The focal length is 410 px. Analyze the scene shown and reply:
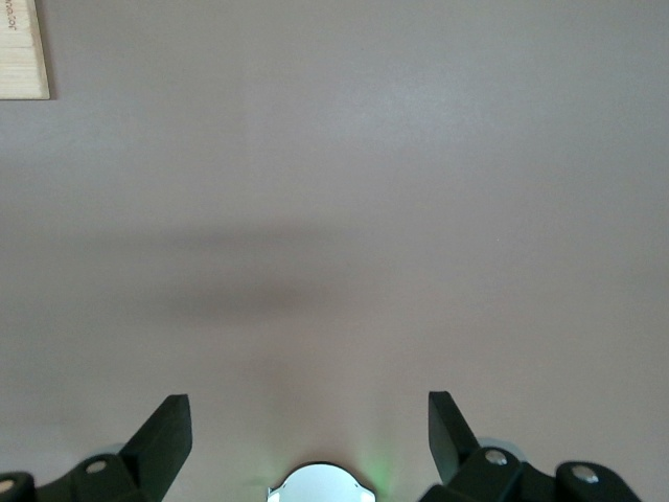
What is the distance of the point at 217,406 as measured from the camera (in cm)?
68.2

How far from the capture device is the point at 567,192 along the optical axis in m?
0.586

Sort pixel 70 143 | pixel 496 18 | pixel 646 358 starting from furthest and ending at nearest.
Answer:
pixel 646 358, pixel 70 143, pixel 496 18

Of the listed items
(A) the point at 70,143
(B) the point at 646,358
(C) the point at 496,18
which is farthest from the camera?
(B) the point at 646,358

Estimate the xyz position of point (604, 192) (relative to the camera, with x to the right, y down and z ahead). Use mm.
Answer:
(391, -87, 585)

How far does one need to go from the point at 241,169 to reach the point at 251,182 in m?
0.022

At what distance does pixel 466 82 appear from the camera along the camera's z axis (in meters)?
0.555

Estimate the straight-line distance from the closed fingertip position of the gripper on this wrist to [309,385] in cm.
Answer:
53.1

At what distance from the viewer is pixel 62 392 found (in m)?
0.682

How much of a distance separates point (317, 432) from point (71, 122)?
2.023 feet

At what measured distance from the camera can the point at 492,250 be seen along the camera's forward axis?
609 millimetres

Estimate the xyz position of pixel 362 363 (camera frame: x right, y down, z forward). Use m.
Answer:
(0.041, 0.180, 0.658)

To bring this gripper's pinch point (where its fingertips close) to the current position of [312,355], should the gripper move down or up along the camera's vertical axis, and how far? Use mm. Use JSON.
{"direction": "down", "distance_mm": 106}

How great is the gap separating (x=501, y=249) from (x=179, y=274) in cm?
49.5

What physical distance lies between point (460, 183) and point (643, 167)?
0.262 metres

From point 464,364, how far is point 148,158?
22.89 inches

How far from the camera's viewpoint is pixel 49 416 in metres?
0.693

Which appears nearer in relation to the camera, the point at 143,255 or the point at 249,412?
the point at 143,255

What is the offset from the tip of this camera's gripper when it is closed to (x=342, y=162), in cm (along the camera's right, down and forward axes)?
(1.8, -18.9, 42.0)

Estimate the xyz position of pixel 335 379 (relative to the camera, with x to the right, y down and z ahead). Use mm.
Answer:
(-4, 208, 665)

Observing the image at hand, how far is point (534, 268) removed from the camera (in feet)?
2.012

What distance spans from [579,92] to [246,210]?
0.500 metres

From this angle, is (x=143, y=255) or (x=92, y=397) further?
(x=92, y=397)

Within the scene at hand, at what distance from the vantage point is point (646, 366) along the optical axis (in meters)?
0.646

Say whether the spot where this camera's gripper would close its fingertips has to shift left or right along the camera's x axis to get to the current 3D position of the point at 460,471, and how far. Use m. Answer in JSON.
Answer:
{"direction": "right", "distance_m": 0.043}

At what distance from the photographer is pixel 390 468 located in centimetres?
70.3

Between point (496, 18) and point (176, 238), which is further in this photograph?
point (176, 238)
